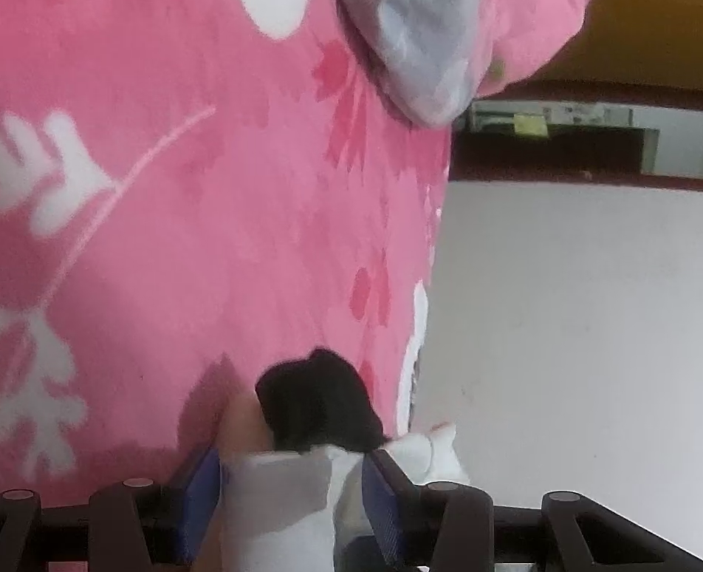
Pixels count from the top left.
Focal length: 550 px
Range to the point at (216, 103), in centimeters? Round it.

Depth: 21 cm.

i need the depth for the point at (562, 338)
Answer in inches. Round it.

The point at (562, 338) sits about 58 in away.

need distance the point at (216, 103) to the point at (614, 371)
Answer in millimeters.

1421 mm

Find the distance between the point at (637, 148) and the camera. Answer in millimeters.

Estimated at 3552 mm.

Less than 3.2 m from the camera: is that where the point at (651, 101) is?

yes

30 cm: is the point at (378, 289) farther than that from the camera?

yes

